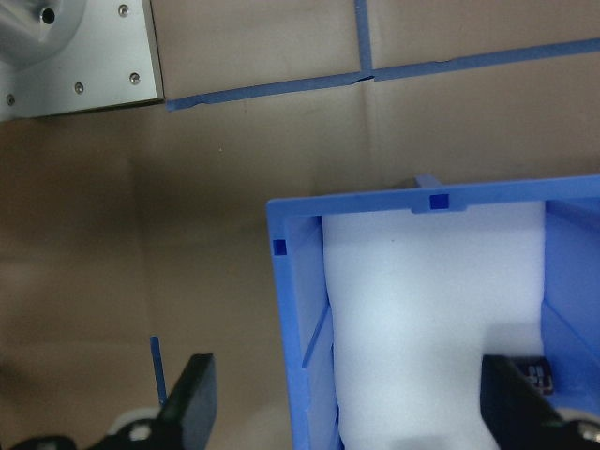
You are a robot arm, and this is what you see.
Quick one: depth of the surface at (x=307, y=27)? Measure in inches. 15 in
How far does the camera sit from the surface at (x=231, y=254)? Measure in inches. 17 in
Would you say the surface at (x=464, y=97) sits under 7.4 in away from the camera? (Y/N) N
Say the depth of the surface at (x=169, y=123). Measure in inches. 16 in
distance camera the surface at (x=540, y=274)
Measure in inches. 13 in
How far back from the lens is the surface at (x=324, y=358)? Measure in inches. 14 in
